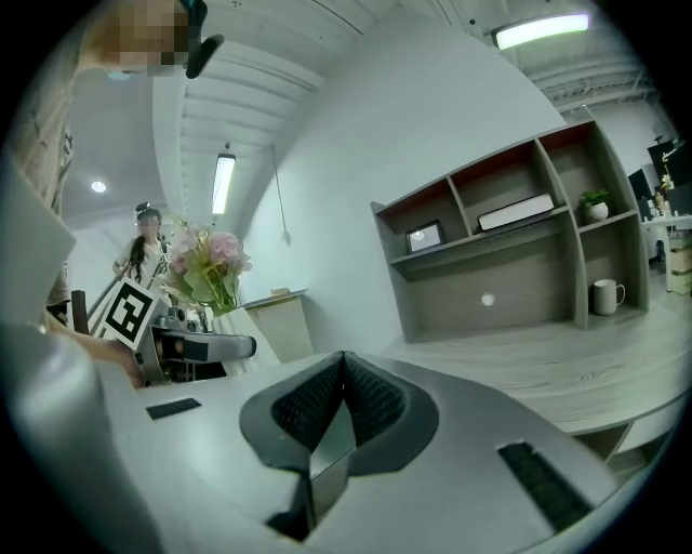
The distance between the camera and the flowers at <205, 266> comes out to 0.143m.
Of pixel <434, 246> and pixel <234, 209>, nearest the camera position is pixel <434, 246>.
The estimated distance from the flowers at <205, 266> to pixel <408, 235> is 0.697m.
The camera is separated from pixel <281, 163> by 1.476m.
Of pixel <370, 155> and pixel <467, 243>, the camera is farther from pixel <370, 155>.
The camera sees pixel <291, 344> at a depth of 0.952m.
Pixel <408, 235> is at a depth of 0.676m.
